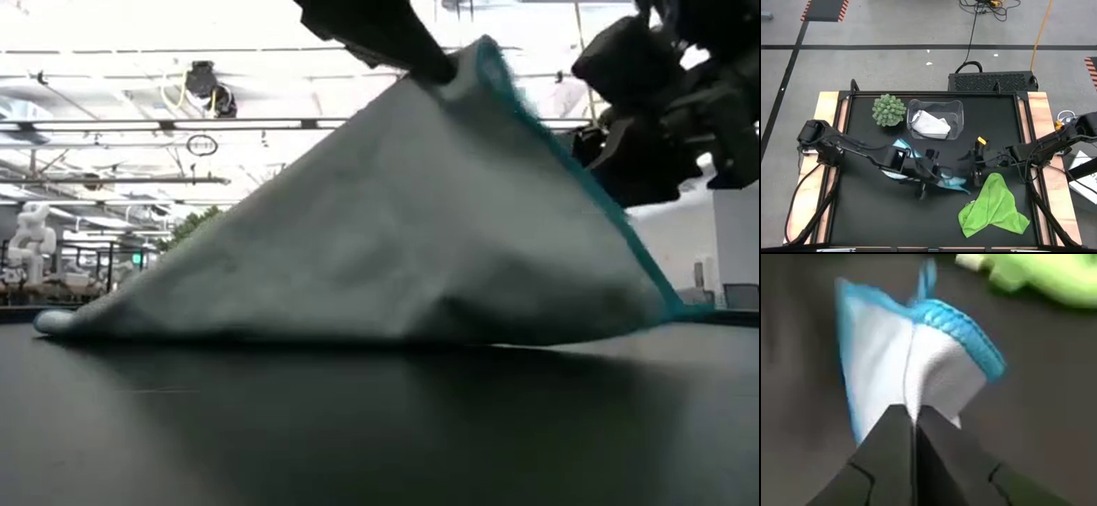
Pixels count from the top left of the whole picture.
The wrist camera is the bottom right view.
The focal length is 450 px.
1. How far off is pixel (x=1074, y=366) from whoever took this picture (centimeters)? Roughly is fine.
It's 28 centimetres away.
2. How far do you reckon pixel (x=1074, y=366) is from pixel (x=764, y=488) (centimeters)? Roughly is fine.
Looks like 20 centimetres.
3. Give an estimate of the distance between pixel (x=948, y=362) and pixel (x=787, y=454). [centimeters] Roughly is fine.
I get 19 centimetres.
